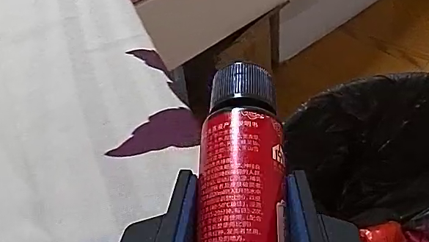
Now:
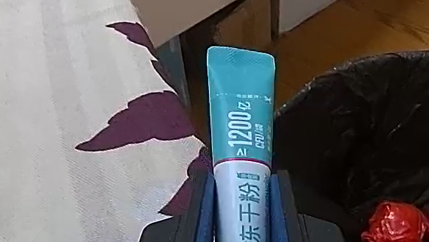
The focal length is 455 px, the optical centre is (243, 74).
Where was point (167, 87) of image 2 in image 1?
[181, 104]
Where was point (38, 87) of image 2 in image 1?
[69, 105]
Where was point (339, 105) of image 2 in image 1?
[333, 123]
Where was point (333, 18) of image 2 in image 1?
[331, 46]
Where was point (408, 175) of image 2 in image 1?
[399, 187]
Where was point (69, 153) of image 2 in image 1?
[99, 158]
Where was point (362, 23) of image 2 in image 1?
[360, 51]
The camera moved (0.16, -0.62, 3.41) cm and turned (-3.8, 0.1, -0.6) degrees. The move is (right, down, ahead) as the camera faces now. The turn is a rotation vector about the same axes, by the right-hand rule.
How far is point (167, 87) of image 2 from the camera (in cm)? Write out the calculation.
Same point in image 1: (181, 104)
Lens distortion: small
Without the rotation = (181, 104) rotated by (3.8, -0.1, 0.6) degrees = (180, 73)
Shift in y = 73 - 87 = -14 px
Pixels from centre = 73 - 74 = -1 px
Depth = (focal length · move down - pixels from centre · move ahead) / shift = (455 · (-0.62) - (-1) · 3.41) / (-14) = (-282.1 - (-3.41)) / (-14) = -278.69 / (-14) = 19.9 cm
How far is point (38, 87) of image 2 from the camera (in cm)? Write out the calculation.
Same point in image 1: (69, 105)
Lens distortion: too large to triangulate
Estimated depth ≈ 19.4 cm
